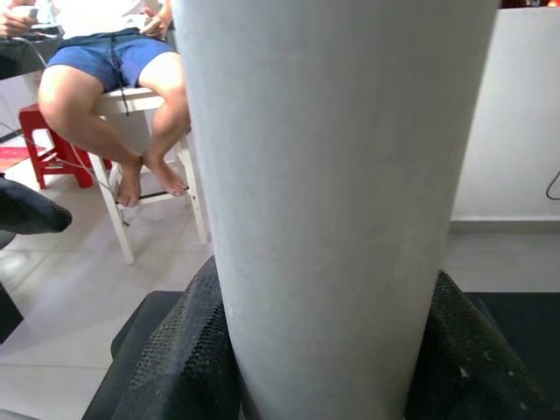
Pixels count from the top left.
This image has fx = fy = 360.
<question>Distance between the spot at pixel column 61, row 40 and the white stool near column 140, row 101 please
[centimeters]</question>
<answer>Looks like 28.5 cm.</answer>
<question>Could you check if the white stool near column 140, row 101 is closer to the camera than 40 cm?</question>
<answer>Nope.</answer>
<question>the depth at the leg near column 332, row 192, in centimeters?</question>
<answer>It's about 5.0 cm away.</answer>
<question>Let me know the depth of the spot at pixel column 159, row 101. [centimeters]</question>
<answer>The camera is 103.5 cm from the spot at pixel column 159, row 101.</answer>
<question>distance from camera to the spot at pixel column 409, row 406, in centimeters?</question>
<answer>Roughly 6.5 cm from the viewpoint.</answer>
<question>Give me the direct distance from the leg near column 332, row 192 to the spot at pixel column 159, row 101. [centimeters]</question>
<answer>They're about 109.5 cm apart.</answer>
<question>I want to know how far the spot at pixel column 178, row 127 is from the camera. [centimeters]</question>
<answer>Close to 107.9 cm.</answer>
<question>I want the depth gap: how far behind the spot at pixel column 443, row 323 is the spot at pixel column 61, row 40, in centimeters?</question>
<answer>Approximately 95.7 cm.</answer>
